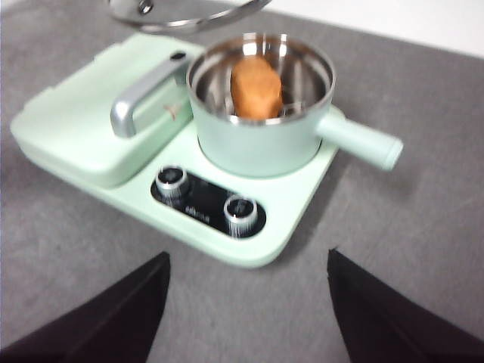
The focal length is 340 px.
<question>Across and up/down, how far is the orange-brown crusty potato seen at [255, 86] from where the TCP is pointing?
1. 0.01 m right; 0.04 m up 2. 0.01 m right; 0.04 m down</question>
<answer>1</answer>
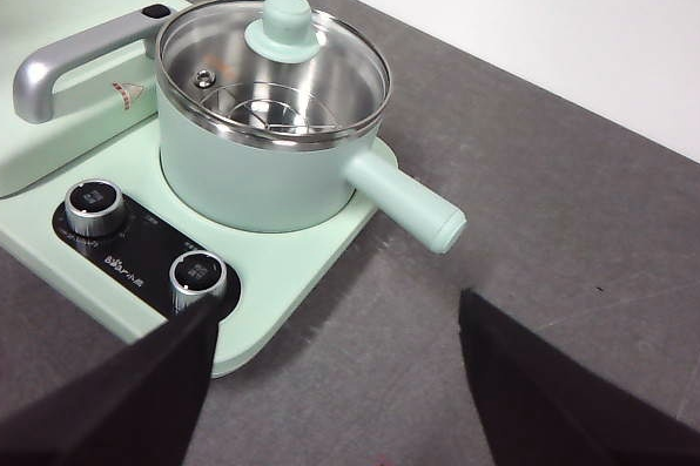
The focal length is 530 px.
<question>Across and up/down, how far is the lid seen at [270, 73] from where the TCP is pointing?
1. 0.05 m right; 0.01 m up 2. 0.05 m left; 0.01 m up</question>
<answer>2</answer>
